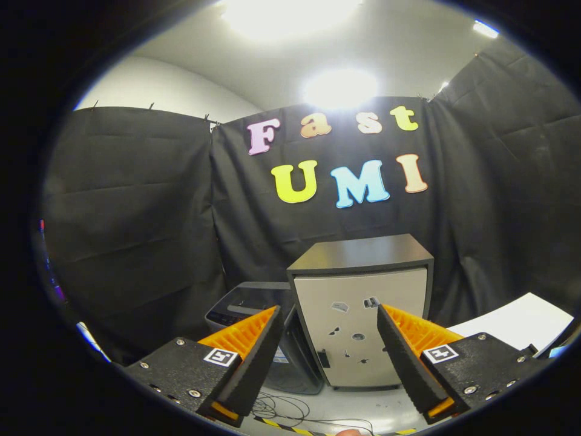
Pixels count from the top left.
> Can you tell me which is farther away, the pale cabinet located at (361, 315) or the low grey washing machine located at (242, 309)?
low grey washing machine
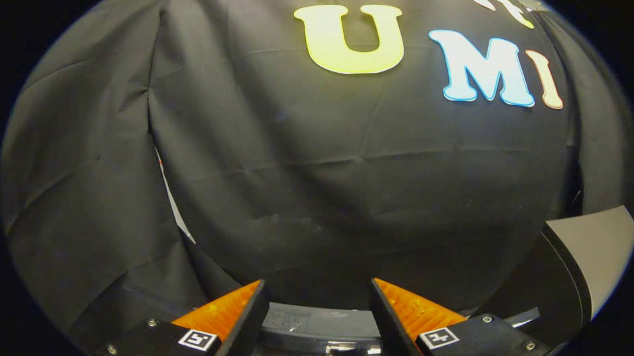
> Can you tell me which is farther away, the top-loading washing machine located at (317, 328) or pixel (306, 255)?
pixel (306, 255)
